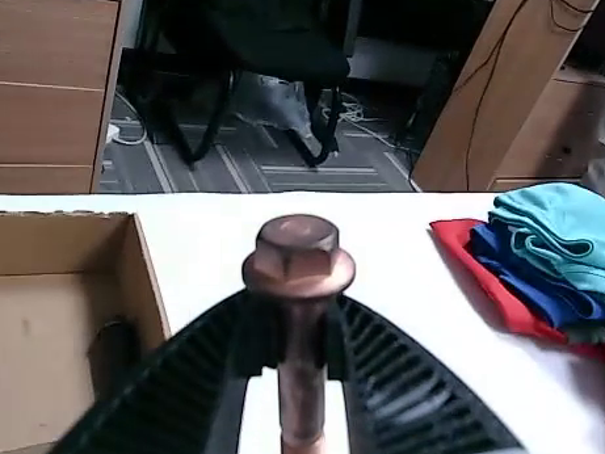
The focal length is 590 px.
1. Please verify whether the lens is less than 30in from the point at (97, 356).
Yes
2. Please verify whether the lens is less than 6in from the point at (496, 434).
Yes
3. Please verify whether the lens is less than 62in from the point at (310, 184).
No
